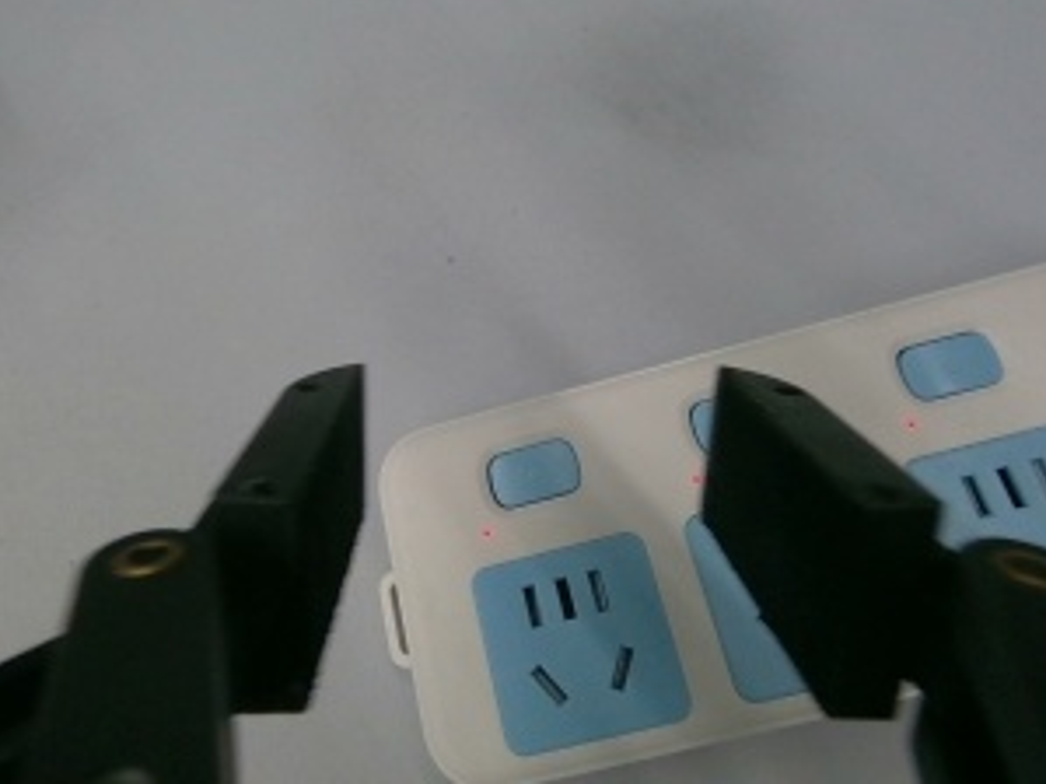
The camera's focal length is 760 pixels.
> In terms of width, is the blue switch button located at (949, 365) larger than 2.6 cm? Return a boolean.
false
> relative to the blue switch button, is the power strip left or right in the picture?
left
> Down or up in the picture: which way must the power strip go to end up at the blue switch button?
up
